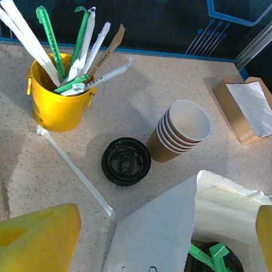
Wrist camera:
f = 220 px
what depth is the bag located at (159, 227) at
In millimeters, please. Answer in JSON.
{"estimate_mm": 218}
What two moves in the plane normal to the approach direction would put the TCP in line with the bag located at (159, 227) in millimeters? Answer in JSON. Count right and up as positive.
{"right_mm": -8, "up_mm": -107}
